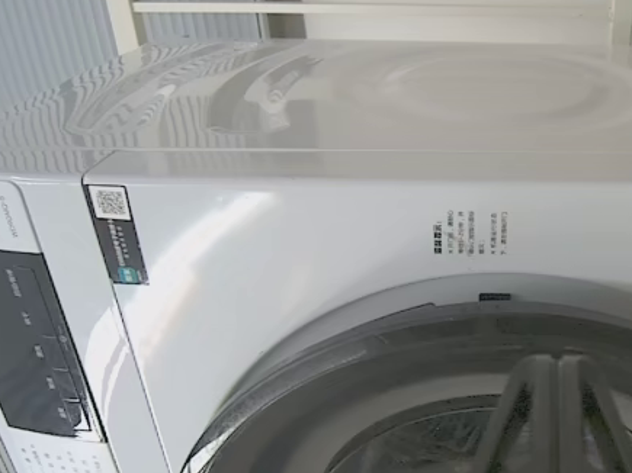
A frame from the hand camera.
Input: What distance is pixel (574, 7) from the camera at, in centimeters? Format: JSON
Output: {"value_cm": 100}
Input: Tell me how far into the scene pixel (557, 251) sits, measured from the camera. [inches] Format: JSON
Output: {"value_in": 16}
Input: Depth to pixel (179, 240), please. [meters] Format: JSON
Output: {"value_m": 0.46}
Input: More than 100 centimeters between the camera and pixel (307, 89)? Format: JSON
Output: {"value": false}
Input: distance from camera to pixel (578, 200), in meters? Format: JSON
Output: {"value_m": 0.39}
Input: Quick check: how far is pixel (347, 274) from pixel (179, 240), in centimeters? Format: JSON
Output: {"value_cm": 10}
